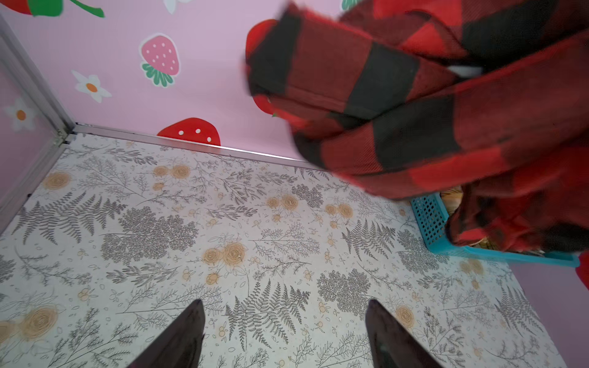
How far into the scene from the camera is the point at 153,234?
386 mm

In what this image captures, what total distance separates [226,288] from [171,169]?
0.279 meters

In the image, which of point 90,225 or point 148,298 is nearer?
point 148,298

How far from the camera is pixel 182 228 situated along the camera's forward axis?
0.404m

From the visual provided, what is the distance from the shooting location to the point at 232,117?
483mm

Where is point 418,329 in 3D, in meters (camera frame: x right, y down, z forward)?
(0.261, 0.254, 0.406)

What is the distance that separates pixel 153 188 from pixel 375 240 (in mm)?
510

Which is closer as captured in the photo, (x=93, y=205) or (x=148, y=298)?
(x=148, y=298)

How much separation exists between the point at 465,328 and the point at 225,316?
49.0 cm

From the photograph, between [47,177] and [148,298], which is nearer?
[148,298]

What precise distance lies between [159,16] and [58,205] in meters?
0.361

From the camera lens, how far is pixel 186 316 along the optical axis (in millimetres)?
80

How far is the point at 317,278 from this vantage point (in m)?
0.412

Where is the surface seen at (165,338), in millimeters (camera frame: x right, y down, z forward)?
(-41, 46, 70)

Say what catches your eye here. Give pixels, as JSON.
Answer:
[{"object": "teal plastic mesh basket", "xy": [430, 219]}, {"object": "shirt", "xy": [430, 127]}]

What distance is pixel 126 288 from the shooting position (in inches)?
13.15

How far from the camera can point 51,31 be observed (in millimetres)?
342

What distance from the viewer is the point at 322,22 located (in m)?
0.086
